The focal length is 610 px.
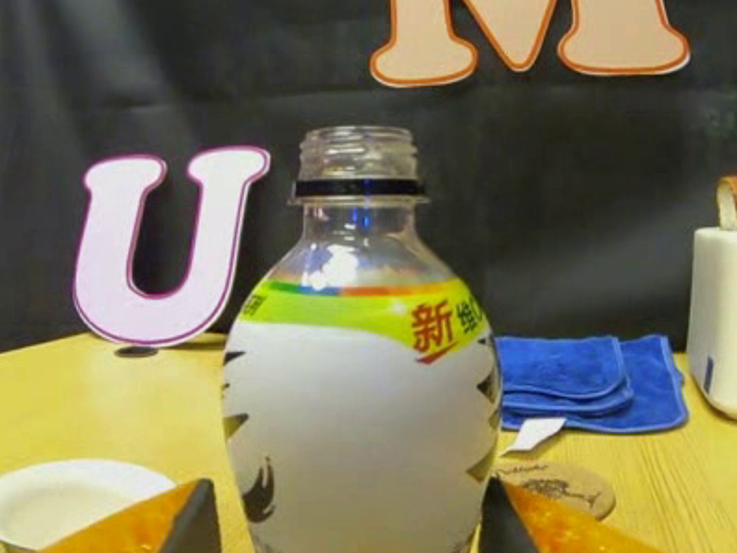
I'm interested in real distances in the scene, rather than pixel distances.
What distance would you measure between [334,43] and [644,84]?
0.380 m

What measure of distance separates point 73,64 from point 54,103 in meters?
0.075

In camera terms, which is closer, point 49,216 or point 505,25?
point 505,25

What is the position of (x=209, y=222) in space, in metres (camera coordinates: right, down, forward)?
(-0.213, -0.080, 0.775)

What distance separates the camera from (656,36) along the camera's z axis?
0.568m

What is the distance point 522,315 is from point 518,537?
60.0 centimetres

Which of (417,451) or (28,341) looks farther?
(28,341)

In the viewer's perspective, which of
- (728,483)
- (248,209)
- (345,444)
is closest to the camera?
(345,444)

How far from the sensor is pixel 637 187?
62.1 cm

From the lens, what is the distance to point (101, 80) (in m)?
0.787

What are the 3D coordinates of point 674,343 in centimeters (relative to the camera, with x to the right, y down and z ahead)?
(36.3, 9.6, 64.2)

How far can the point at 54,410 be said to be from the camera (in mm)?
521

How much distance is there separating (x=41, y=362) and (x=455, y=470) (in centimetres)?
74.9

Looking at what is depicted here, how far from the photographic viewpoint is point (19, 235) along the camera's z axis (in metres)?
0.778

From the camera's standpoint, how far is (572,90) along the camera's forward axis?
2.015 feet

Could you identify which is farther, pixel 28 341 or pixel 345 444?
pixel 28 341

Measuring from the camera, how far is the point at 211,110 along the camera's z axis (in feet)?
2.482

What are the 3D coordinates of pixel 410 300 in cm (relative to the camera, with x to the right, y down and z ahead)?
(0.8, 0.5, 11.1)

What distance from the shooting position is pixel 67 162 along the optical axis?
32.23 inches

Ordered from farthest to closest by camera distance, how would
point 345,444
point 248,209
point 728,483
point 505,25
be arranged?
point 248,209 → point 505,25 → point 728,483 → point 345,444

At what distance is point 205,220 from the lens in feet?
2.548

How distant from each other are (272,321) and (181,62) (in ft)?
2.518

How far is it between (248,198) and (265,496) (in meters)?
0.686
